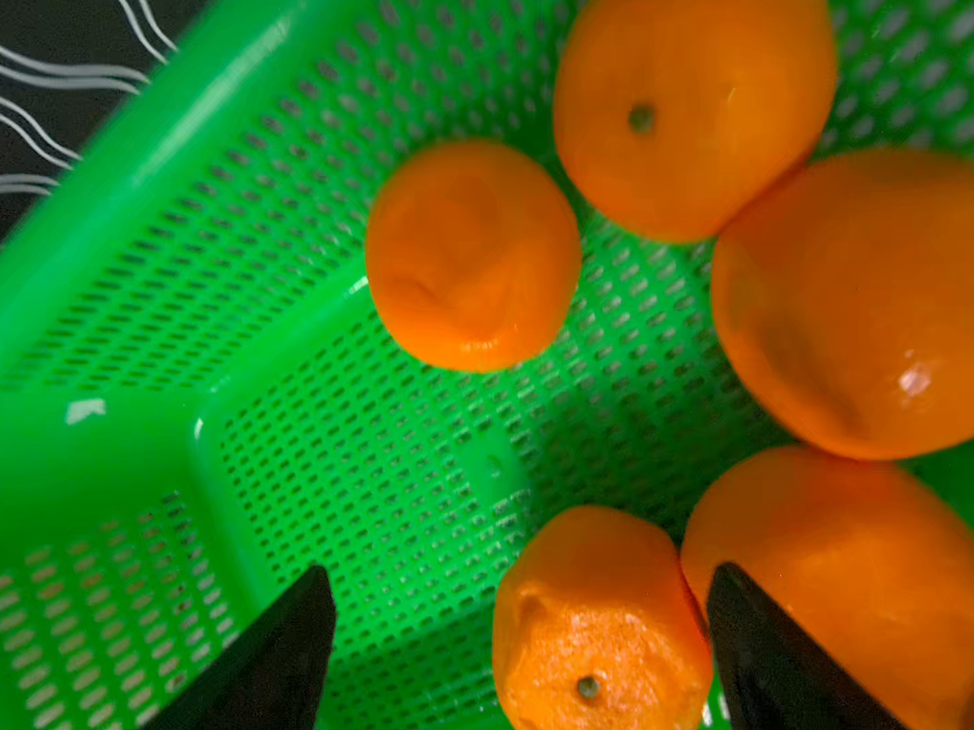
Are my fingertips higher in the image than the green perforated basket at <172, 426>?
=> no
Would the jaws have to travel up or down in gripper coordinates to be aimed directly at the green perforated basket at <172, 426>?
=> down
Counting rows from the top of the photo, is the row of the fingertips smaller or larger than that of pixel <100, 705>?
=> smaller
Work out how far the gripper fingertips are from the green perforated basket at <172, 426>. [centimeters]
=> approx 21.8 centimeters
